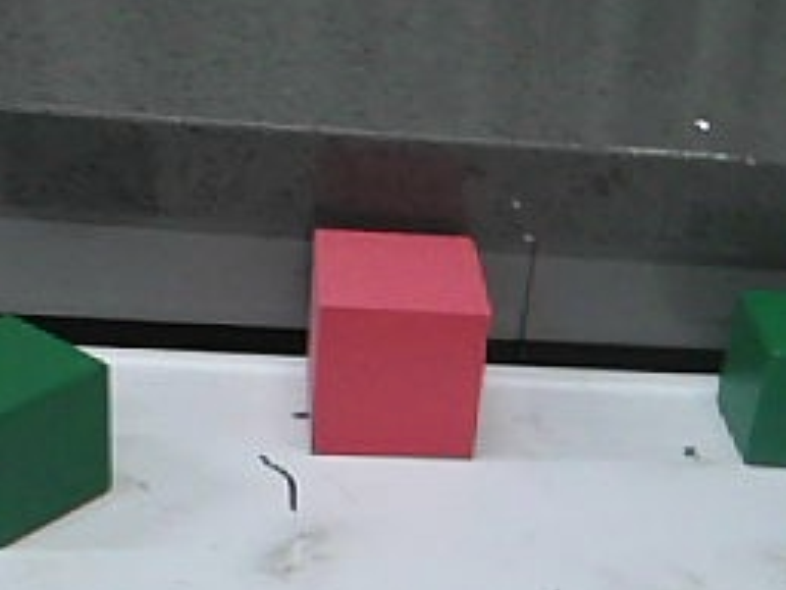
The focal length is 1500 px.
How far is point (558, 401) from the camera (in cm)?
58.3
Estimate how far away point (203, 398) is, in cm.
55.7
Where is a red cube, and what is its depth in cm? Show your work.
Position in the image: (399, 310)
Edge pixels: (394, 454), (404, 237)
Apparent size = √((404 - 394)² + (454 - 237)²) = 217 px
True size ≈ 7.9 cm
Distance from the camera = focal length × true size / apparent size = 1500 × 7.9 / 217 = 54.6 cm
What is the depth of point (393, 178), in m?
0.557
